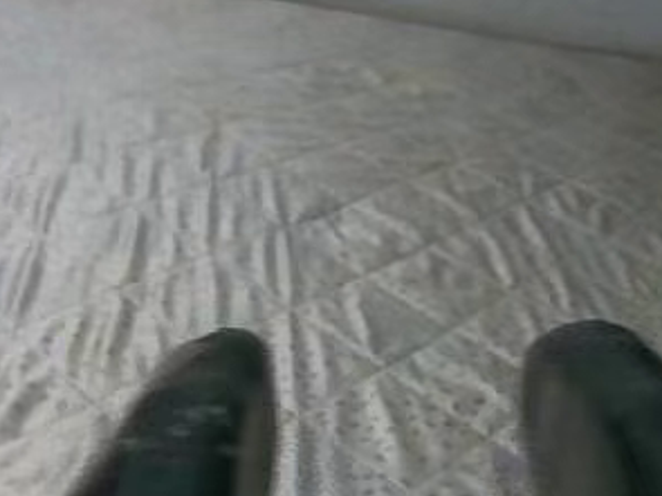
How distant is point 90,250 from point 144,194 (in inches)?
4.03

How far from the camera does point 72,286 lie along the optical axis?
0.704m

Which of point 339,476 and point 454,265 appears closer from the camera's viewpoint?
point 339,476

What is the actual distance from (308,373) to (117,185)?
290mm

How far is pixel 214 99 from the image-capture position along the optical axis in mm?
1025

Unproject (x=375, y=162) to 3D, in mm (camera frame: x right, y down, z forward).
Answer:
(46, -88, 975)

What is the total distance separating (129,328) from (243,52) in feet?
1.896

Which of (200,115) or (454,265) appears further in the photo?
(200,115)

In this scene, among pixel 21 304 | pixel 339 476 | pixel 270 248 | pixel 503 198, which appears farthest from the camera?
pixel 503 198

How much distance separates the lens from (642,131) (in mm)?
1201

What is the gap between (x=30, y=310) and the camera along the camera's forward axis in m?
0.669

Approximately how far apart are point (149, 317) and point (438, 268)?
10.75 inches

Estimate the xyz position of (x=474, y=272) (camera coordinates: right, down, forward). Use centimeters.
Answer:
(12.9, 2.4, 83.0)

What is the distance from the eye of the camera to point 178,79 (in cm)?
105.3

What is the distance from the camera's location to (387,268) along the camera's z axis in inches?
31.85

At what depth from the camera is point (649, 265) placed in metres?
0.905

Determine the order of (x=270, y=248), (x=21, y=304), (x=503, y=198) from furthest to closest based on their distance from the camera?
(x=503, y=198) > (x=270, y=248) > (x=21, y=304)

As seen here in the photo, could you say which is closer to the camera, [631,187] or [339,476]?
[339,476]

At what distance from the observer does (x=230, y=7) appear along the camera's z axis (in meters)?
1.288

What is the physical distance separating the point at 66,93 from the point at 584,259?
55.7cm

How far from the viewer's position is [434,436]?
63.4cm

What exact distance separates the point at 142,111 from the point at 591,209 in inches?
19.11

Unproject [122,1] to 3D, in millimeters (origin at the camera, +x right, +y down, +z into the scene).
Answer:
(-276, -322, 1232)
